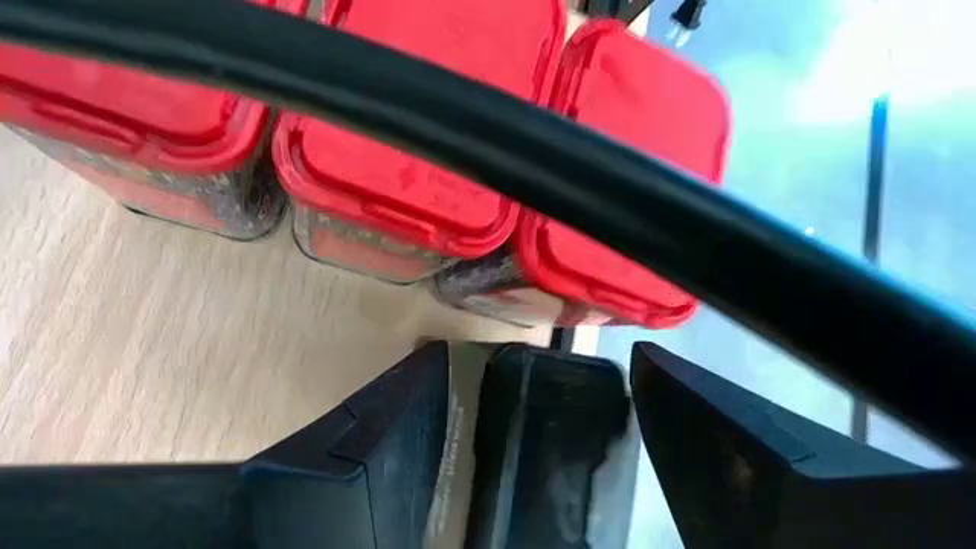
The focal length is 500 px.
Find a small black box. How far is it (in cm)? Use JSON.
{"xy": [534, 443], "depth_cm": 9.3}
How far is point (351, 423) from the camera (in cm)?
6.8
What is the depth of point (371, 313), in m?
0.165
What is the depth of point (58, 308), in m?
0.136
